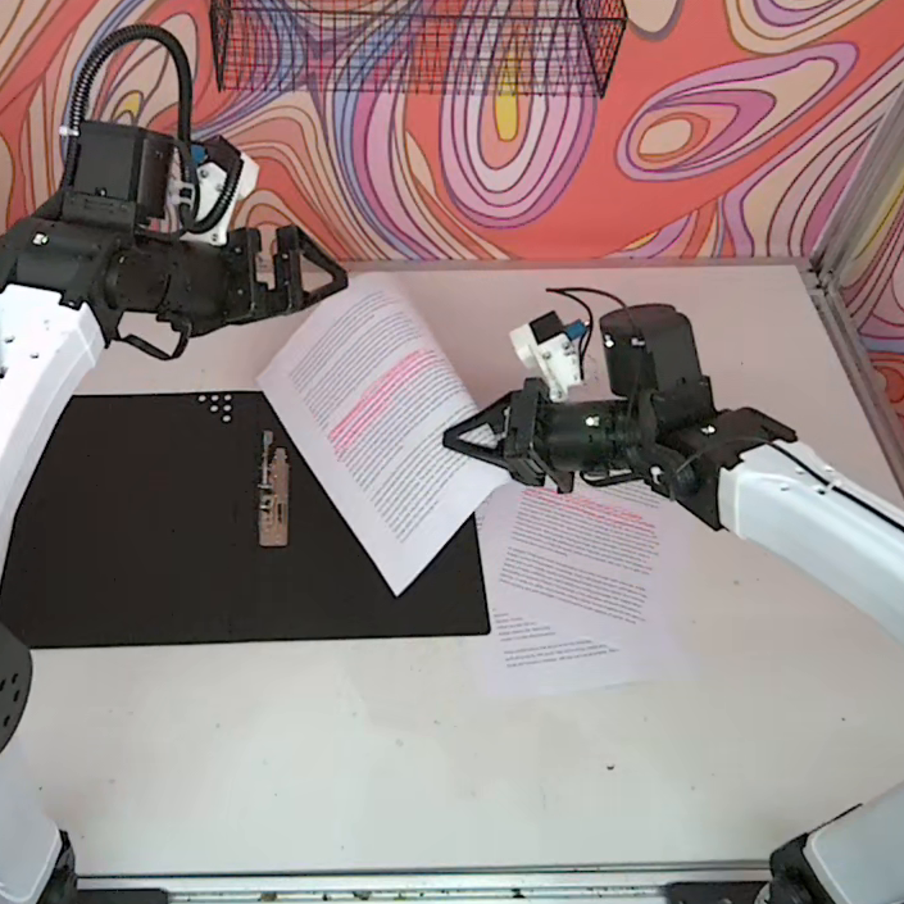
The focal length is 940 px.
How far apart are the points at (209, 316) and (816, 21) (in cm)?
76.8
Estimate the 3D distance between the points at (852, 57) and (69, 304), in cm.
95.2
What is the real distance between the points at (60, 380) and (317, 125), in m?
0.669
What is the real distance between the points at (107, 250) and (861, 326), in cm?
105.6
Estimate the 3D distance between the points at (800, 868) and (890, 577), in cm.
28.6
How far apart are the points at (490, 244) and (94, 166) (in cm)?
74.0
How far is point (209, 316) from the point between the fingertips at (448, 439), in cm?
25.1
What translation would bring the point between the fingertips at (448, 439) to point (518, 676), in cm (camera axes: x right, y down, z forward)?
7.4, 23.2, 6.3
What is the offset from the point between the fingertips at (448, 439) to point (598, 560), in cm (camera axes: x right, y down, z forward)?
17.0, 13.7, 13.4
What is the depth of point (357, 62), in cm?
107.3
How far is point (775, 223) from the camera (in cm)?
125.9
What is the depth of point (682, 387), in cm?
68.7
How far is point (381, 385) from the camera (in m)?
0.895
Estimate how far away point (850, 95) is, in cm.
110.2
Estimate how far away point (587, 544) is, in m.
0.978
